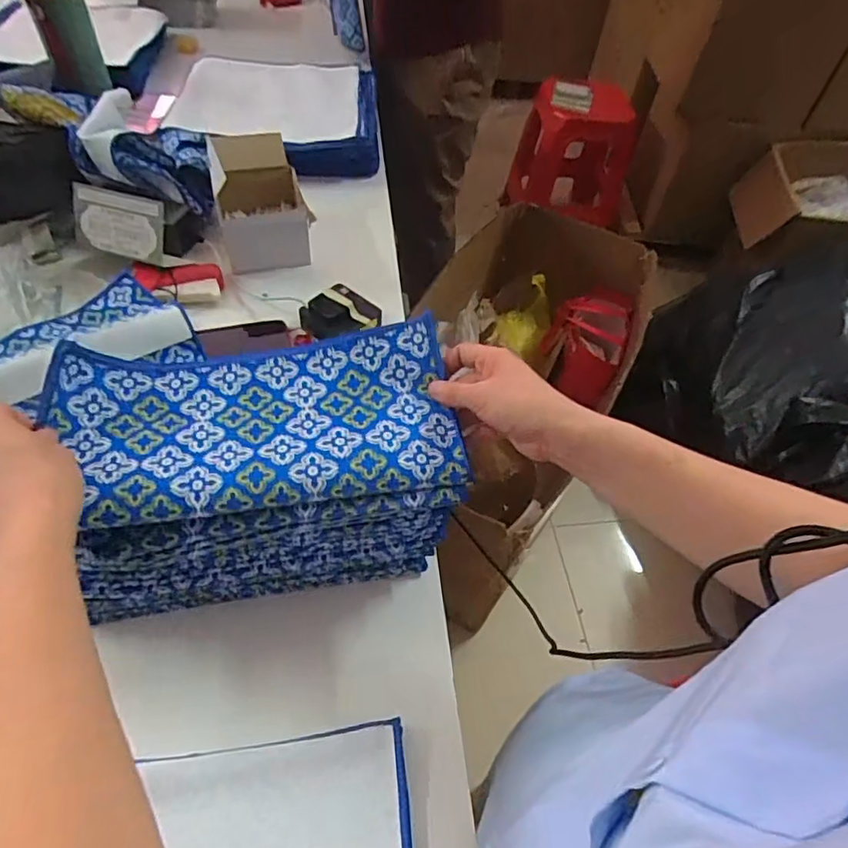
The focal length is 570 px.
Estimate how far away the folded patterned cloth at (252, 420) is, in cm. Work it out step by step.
Edge pixels: (35, 412), (444, 376)
True size ≈ 30.2 cm
Size in pixels = √((444 − 35)² + (412 − 376)²) = 411 px
Distance from the camera = focal length × true size / size in pixels = 570 × 30.2 / 411 = 41.9 cm
